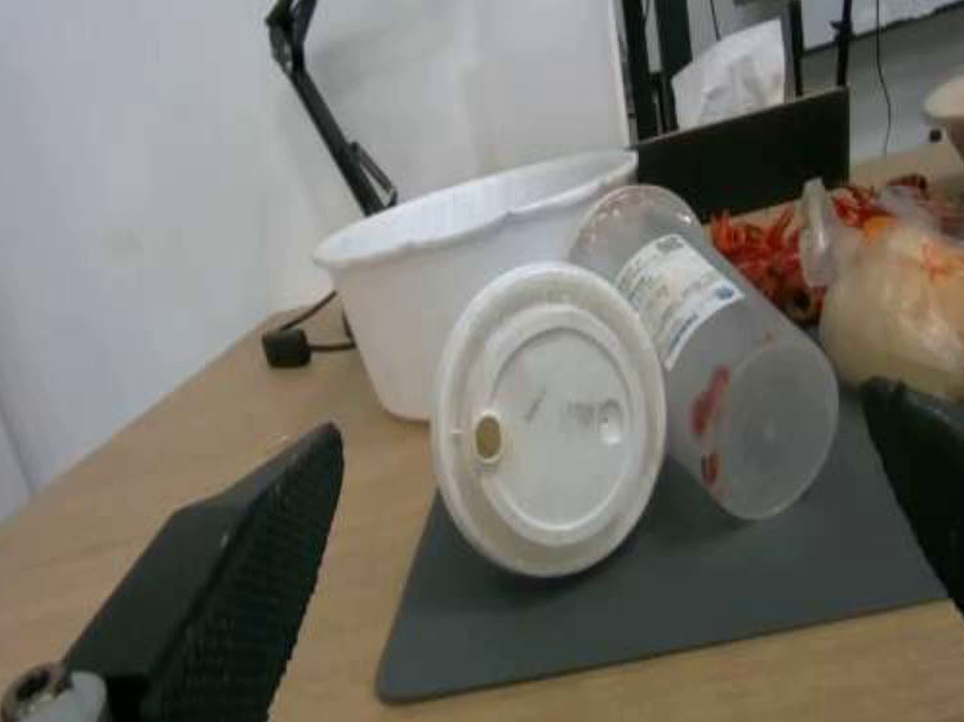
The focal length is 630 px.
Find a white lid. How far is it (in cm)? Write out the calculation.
Location: (547, 423)
Opposite edges: (431, 419), (665, 419)
Apparent span = 665 - 431 = 234 px
Real span ≈ 8.7 cm
Depth = focal length · real span / apparent span = 630 · 8.7 / 234 = 23.4 cm
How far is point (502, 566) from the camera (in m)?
0.234
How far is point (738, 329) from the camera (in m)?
0.232
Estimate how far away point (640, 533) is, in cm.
25.4
